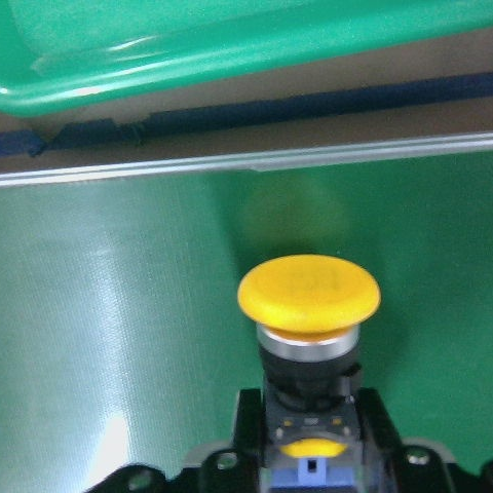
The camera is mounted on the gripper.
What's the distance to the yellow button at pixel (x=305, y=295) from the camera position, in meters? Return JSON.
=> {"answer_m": 0.135}
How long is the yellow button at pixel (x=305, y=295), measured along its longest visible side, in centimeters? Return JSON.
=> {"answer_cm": 4.1}
